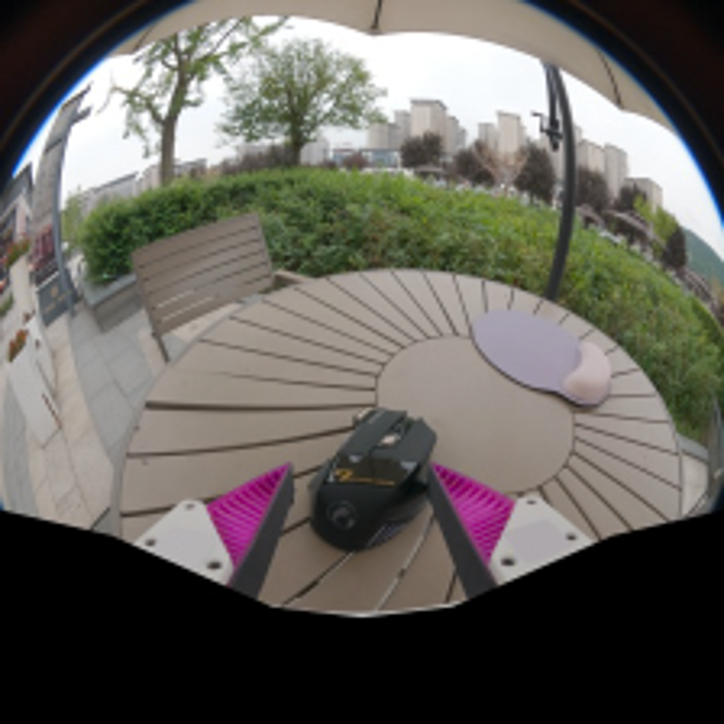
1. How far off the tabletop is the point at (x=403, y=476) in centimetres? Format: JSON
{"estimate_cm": 4.5}
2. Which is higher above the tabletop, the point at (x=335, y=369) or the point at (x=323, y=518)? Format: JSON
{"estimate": "point at (x=323, y=518)"}
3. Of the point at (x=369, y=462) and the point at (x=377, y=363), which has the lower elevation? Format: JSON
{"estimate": "point at (x=377, y=363)"}
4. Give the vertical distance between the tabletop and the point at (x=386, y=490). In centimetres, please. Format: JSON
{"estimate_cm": 4.5}
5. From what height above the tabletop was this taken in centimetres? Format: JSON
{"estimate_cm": 20.7}
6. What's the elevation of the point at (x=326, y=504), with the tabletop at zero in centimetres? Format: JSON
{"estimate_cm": 3.2}
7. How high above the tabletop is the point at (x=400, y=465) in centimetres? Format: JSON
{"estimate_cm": 4.4}
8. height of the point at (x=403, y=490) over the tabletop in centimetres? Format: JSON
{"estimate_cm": 4.1}
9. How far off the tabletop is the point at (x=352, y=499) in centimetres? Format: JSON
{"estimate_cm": 3.9}
